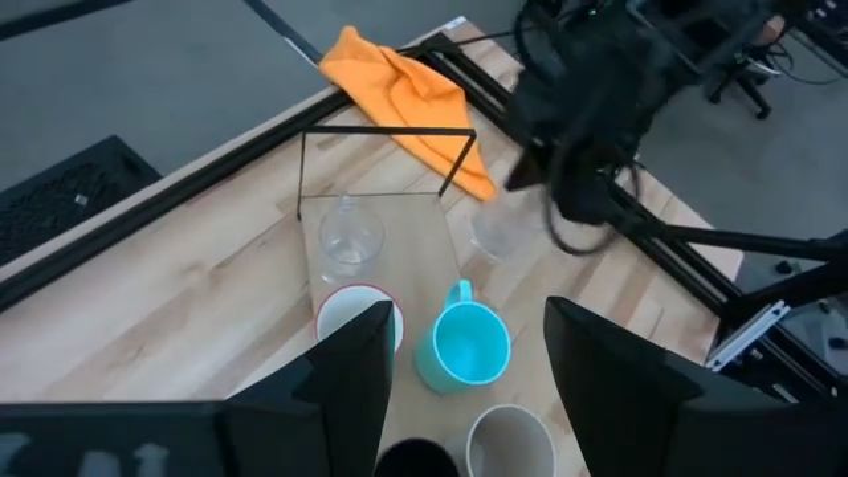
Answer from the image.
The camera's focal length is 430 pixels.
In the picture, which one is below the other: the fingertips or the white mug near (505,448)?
In the picture, the white mug near (505,448) is below the fingertips.
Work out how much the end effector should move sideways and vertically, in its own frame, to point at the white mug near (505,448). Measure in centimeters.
In gripper coordinates, pointing the fingers straight at the white mug near (505,448) calls for a shift of 6.8 cm to the right and 28.9 cm down.
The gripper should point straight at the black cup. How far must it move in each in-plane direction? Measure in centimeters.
2.0 cm to the left and 23.5 cm down, then it's aligned.
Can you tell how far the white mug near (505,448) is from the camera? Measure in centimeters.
Depth: 43.4 cm.
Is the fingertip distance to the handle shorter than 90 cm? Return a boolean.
True
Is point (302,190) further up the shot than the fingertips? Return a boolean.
True.
